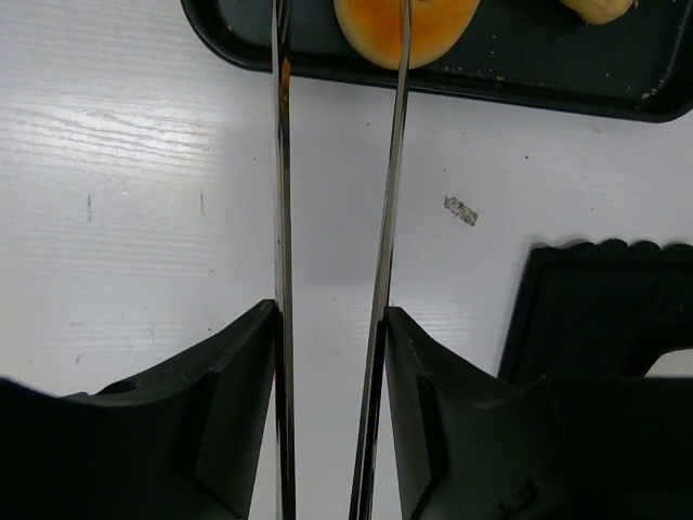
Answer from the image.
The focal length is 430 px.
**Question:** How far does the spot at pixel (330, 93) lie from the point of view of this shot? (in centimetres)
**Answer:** 25.8 centimetres

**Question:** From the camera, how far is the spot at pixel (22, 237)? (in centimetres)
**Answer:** 24.6 centimetres

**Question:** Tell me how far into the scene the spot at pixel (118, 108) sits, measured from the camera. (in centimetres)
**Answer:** 23.6 centimetres

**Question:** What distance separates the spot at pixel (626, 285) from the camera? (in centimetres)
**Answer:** 34.8 centimetres

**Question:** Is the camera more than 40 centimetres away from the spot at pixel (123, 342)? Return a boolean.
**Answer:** false

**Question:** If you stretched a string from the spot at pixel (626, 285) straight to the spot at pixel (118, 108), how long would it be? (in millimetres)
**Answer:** 390 millimetres

